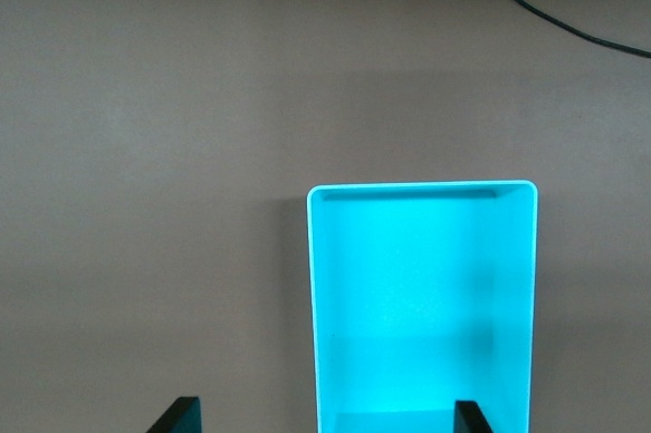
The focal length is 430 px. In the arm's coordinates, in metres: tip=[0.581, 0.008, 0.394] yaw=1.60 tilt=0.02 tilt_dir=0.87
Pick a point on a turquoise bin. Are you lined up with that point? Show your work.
Turquoise bin: pixel (422, 267)
Spot straight below the gripper: (344, 260)
Error right in the image ≈ 0.098 m
Error up in the image ≈ -0.010 m
Image right, in the arm's axes = (cos(yaw), sin(yaw)) = (cos(1.60), sin(1.60)) = (-0.029, 1.000)
Image up, in the arm's axes = (-sin(yaw), cos(yaw)) = (-1.000, -0.029)
Move = error right × image right + error up × image up = 0.098 × (-0.029, 1.000) + (-0.010) × (-1.000, -0.029) = (0.007, 0.098) m
Goal = tip + move = (0.581, 0.008) + (0.007, 0.098) = (0.588, 0.106) m
Distance to move = √(0.007² + 0.098²) = 0.098 m
Lined up (within 0.02 m)? 0.098 ≥ 0.02, so no
